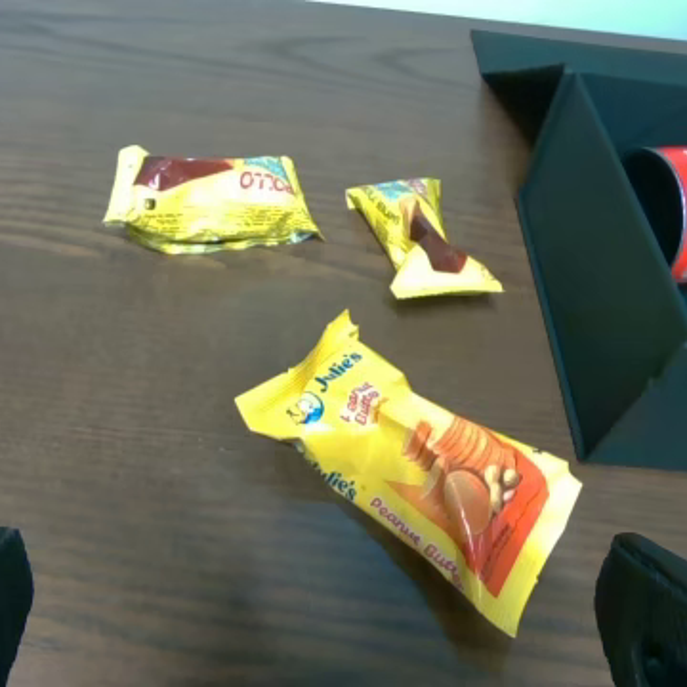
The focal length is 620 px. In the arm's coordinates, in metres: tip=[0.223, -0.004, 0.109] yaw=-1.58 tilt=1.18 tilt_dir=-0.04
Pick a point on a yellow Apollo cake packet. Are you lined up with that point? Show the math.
Yellow Apollo cake packet: pixel (193, 203)
Where the gripper would land, going straight down: below the picture
Gap right in the picture ≈ -0.050 m
Gap up in the picture ≈ 0.211 m
Picture right, in the arm's axes = (cos(yaw), sin(yaw)) = (cos(-1.58), sin(-1.58)) = (-0.009, -1.000)
Picture up, in the arm's axes = (-sin(yaw), cos(yaw)) = (1.000, -0.009)
Move = gap right × picture right + gap up × picture up = -0.050 × (-0.009, -1.000) + 0.211 × (1.000, -0.009) = (0.211, 0.048) m
New position = tip + move = (0.223, -0.004) + (0.211, 0.048) = (0.434, 0.044) m
Distance to move = √(0.211² + 0.048²) = 0.216 m
Lined up (within 0.02 m)? 0.216 ≥ 0.02, so no
